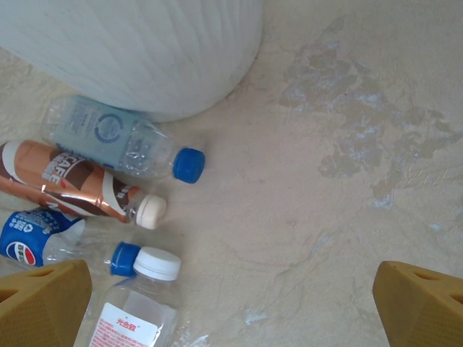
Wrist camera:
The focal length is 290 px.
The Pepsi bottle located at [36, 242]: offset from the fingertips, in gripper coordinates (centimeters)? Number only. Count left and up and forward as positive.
16.7, -8.9, 11.7

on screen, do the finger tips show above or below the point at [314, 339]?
above

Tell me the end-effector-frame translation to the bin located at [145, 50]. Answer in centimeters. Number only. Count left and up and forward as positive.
5.6, 6.0, 12.6

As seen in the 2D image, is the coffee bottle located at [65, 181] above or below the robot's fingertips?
above

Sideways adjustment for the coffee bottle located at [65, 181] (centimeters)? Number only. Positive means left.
15.3

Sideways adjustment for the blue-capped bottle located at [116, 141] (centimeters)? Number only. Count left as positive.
10.6

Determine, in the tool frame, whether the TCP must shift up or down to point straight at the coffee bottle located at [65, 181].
down

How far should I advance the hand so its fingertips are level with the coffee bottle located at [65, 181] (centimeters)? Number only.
15.6

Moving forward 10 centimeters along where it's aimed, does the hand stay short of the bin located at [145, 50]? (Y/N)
Y

